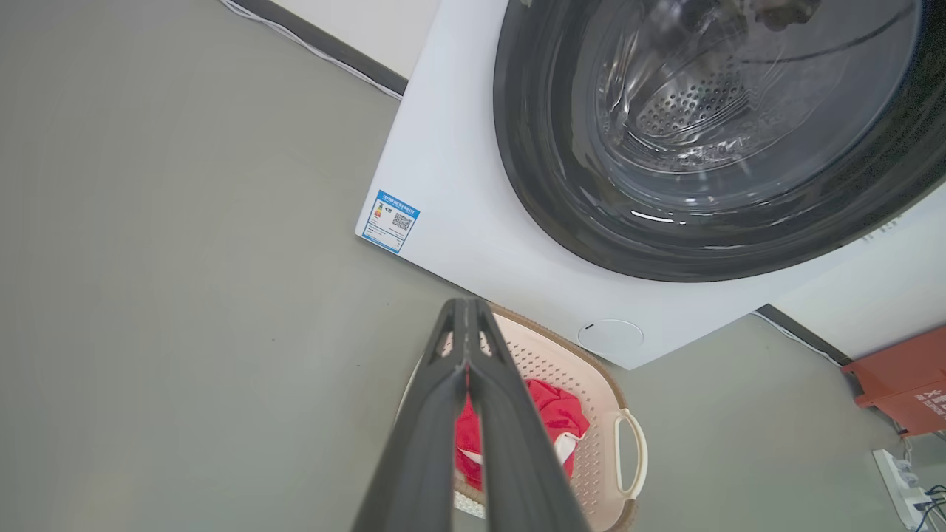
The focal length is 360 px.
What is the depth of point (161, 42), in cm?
70.6
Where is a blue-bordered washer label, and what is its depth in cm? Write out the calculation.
Pixel: (392, 216)
Edges: (370, 212), (409, 232)
Size in pixels = √((409 - 370)² + (232 - 212)²) = 44 px
True size ≈ 6.7 cm
Depth = focal length · true size / size in pixels = 360 · 6.7 / 44 = 54.8 cm
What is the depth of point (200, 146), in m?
0.605
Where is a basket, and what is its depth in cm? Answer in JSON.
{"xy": [553, 360], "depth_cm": 53.7}
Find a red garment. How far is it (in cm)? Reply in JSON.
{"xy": [556, 403], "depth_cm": 50.2}
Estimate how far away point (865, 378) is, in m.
1.119
